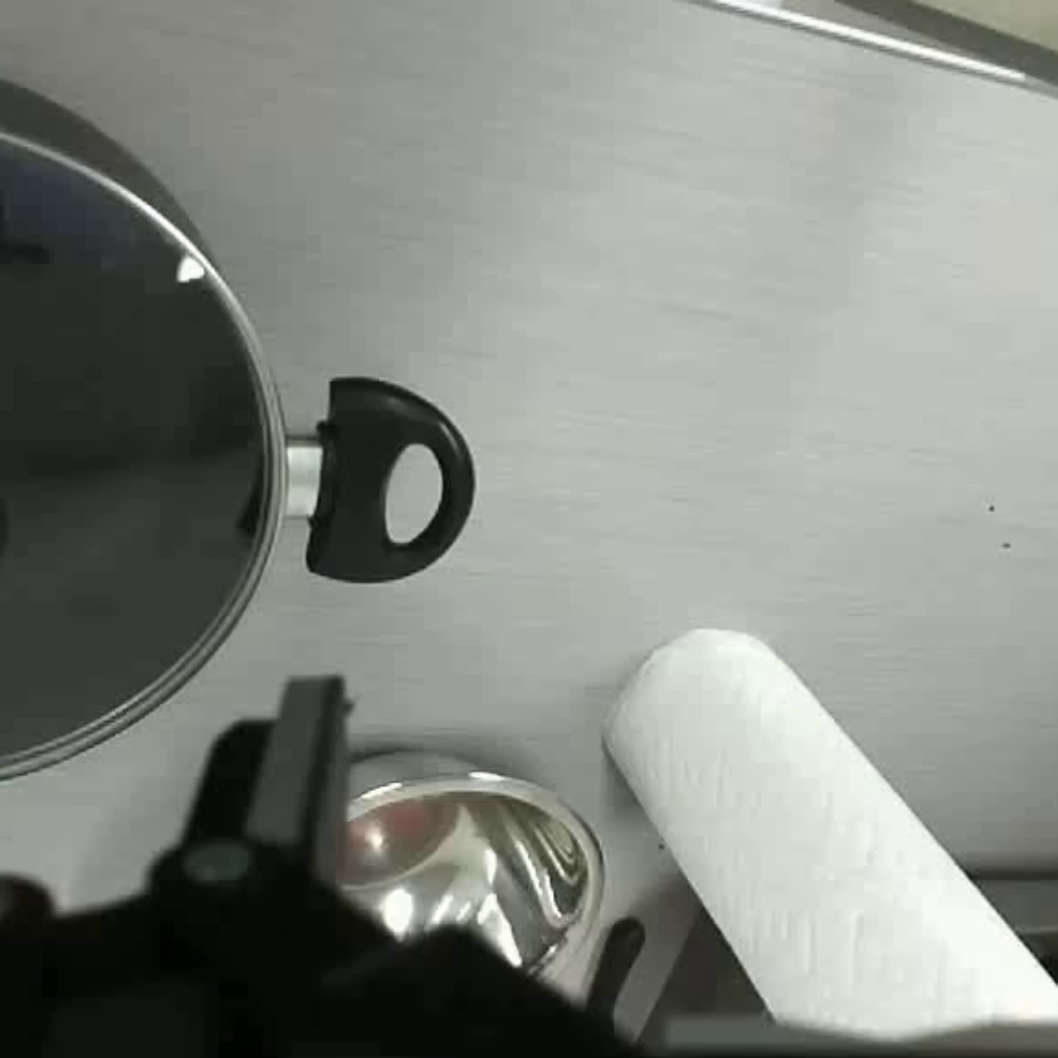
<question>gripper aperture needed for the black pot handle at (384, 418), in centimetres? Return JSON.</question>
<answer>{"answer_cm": 5.5}</answer>
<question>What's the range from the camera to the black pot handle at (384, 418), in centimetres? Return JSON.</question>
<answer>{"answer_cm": 47.7}</answer>
